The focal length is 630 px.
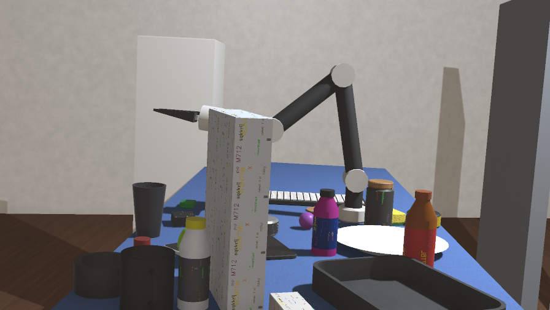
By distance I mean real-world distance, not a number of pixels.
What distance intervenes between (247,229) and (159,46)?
1.611m

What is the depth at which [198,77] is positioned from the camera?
7.783 ft

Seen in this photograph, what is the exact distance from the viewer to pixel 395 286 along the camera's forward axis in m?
1.083

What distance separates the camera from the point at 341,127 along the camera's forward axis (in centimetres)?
156.6

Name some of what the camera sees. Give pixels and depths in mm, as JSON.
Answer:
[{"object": "plate", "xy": [379, 239], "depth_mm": 1404}, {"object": "cup", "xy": [148, 208], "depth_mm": 1314}, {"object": "jar", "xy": [379, 202], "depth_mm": 1486}]

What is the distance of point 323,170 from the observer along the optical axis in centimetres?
248.5

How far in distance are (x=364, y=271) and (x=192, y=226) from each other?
354 millimetres

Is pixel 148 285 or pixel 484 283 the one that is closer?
pixel 148 285

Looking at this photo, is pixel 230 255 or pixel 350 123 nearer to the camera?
pixel 230 255

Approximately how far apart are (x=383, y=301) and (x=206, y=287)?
0.288 meters

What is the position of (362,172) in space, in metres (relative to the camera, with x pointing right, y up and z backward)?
(0.218, -0.044, -1.560)

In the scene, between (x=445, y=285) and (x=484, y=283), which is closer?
(x=445, y=285)

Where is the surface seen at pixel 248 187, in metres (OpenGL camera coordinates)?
(-0.038, -0.046, -0.882)

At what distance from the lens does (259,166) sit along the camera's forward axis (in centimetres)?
88.2

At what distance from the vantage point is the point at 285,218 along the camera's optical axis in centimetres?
159.1

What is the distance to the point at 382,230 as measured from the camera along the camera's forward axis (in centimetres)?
144.8

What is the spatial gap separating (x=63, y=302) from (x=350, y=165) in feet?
2.726

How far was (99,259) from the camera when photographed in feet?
3.400
